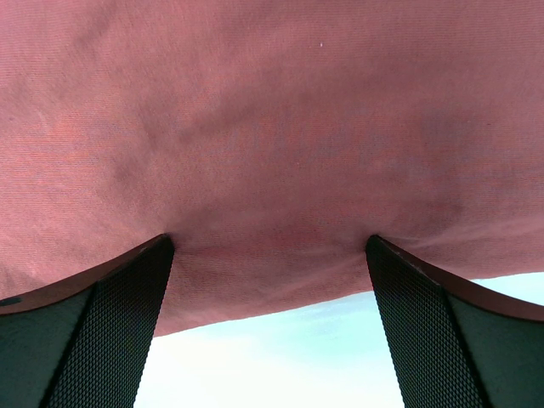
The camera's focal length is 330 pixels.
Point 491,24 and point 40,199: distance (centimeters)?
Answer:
18.5 cm.
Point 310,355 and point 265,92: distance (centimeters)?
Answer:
14.2 cm.
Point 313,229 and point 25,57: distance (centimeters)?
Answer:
12.3 cm.
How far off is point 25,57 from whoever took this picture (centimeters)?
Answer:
11.5 cm.
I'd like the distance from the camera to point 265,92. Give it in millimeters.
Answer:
118 mm.
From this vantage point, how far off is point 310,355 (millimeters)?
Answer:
183 mm.
